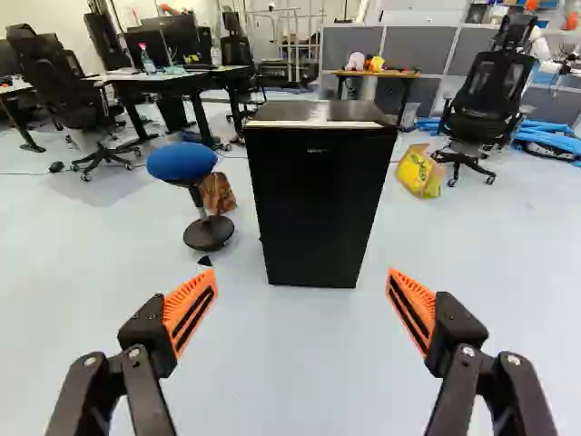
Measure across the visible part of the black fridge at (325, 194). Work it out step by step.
Actual size ≈ 43.9 cm
Opposite edges: (254, 194), (379, 194)
Apparent size = 379 − 254 = 125 px
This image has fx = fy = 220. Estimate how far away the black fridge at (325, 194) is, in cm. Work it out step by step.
Depth = focal length × actual size / apparent size = 220 × 43.9 / 125 = 77.3 cm
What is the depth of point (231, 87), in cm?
233.2
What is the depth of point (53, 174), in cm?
211.9
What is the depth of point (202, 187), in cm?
156.6
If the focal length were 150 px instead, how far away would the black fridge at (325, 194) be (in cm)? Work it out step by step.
Depth = focal length × actual size / apparent size = 150 × 43.9 / 125 = 52.7 cm
